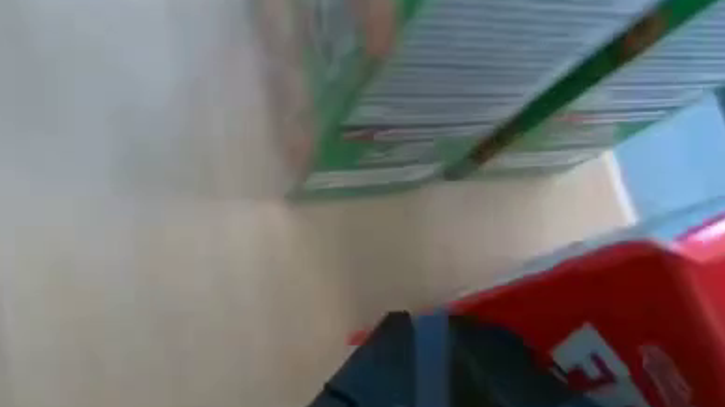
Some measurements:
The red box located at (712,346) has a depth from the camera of 0.062 metres.
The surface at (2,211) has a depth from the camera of 0.152 metres.
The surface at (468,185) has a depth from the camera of 0.194 metres.
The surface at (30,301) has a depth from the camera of 0.149 metres.
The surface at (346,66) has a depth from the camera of 0.116 metres.
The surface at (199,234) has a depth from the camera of 0.165 metres.
